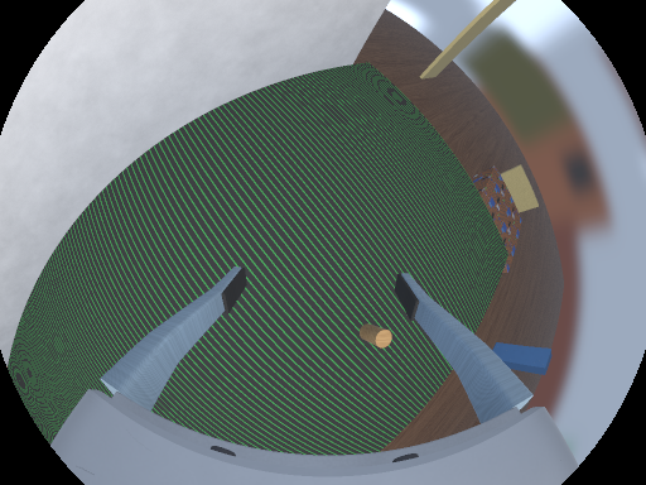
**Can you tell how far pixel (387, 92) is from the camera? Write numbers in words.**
Forty-three centimetres.

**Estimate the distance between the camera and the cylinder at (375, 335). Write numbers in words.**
Twenty-six centimetres.

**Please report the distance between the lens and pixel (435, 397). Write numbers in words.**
One hundred six centimetres.

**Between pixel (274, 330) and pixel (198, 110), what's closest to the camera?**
Pixel (274, 330).

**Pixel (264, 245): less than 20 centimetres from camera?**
Nope.

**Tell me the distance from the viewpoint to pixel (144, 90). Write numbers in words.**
Eighteen centimetres.

